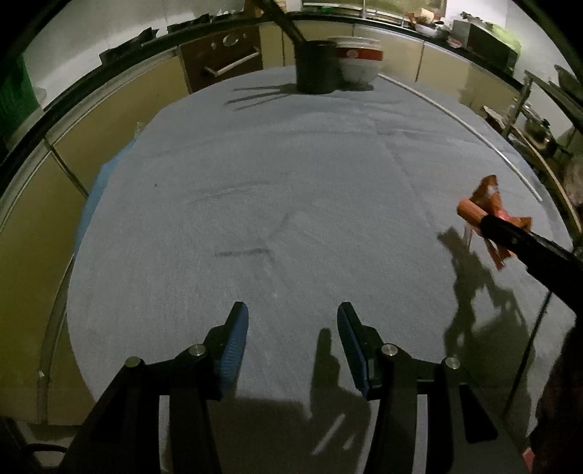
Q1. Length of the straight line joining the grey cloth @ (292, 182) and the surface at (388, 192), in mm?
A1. Roughly 97 millimetres

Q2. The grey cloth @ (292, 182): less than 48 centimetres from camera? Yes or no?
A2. Yes

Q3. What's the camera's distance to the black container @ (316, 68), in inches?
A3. Roughly 11.4 inches

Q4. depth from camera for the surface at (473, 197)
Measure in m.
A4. Roughly 0.144 metres

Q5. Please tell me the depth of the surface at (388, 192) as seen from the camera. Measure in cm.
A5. Roughly 20.3 centimetres

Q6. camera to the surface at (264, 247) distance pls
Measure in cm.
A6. Roughly 17.7 centimetres

